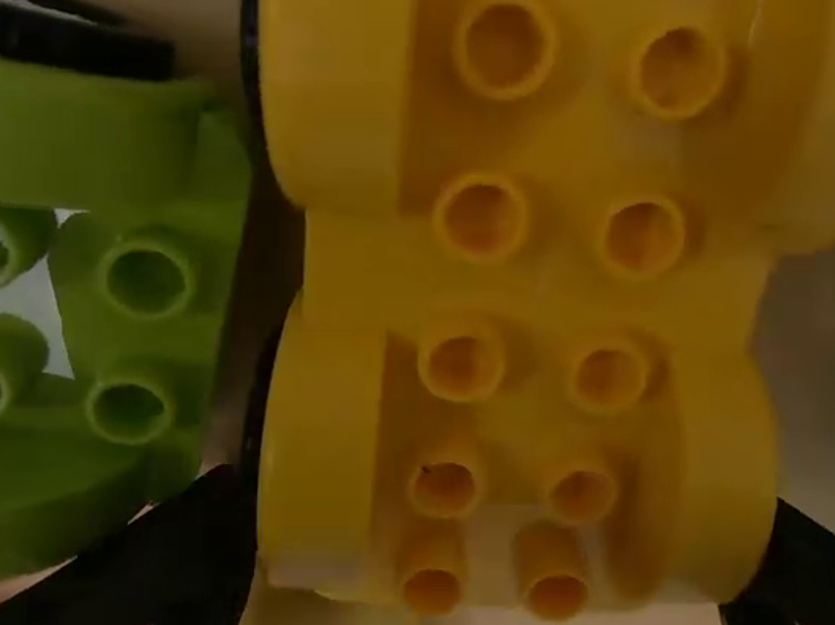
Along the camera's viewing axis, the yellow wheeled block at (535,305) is 2.6in out.
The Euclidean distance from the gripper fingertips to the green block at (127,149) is 2.7in.
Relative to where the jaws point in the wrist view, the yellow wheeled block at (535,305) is 1.6in up.
